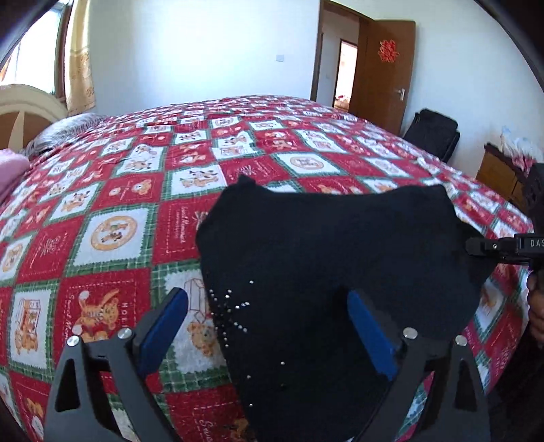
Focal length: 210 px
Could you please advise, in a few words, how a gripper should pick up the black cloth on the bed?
Pinch a fold and lift gently.
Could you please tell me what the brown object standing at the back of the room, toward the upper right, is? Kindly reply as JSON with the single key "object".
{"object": "door"}
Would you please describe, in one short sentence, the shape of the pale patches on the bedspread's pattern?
The pale patches are roughly square.
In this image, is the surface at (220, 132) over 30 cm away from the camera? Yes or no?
Yes.
